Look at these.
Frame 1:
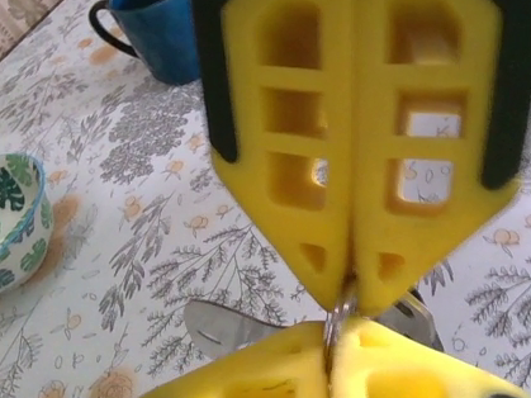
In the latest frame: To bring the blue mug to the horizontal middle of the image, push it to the right.
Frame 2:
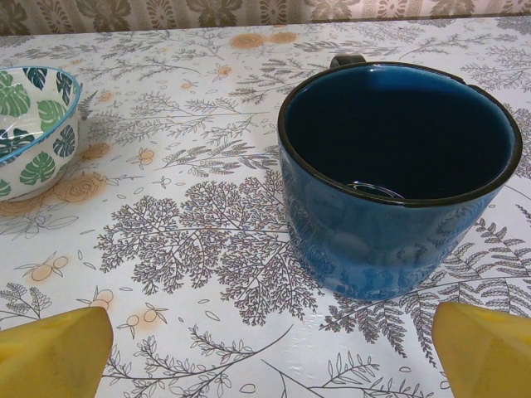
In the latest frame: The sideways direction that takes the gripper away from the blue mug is left.
